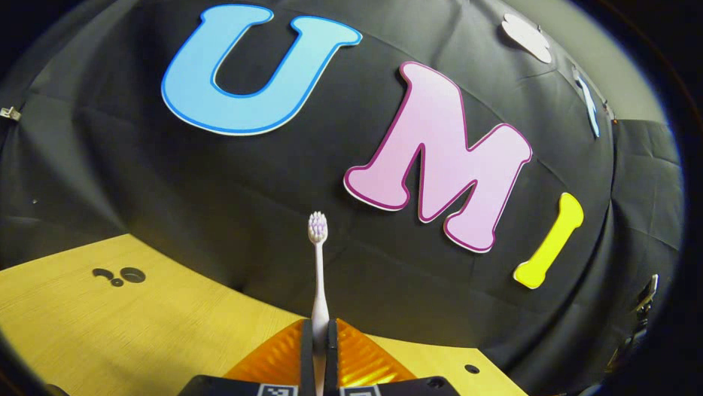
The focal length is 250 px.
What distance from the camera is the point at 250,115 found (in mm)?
338

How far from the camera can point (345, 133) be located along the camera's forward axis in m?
0.37

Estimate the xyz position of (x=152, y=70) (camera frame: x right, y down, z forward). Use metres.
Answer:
(-0.376, -0.306, 0.286)

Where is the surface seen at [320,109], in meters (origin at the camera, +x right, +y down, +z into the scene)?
(-0.046, -0.162, 0.361)

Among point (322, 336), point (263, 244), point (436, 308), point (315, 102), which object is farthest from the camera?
point (436, 308)

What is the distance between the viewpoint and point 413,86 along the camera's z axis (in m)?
0.38

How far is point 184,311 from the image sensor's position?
30.0cm

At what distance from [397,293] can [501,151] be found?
39.8 centimetres

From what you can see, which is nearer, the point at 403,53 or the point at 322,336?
the point at 322,336

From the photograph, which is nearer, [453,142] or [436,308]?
[453,142]

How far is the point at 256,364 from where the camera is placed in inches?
2.92

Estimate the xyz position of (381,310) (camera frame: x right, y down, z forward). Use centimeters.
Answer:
(7.1, 27.3, 46.8)

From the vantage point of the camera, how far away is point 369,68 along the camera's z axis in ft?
1.20

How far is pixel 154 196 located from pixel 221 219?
16.1cm

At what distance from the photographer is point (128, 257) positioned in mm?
326

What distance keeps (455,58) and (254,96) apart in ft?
1.32

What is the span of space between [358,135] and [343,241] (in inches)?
8.14

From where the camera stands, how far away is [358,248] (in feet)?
1.39

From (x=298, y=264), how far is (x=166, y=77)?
48.6 cm

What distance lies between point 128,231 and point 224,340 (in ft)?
1.28

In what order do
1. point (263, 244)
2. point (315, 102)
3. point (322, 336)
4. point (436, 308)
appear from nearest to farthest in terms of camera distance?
point (322, 336) < point (315, 102) < point (263, 244) < point (436, 308)

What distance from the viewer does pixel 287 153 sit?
14.52 inches

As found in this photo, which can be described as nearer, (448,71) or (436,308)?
(448,71)
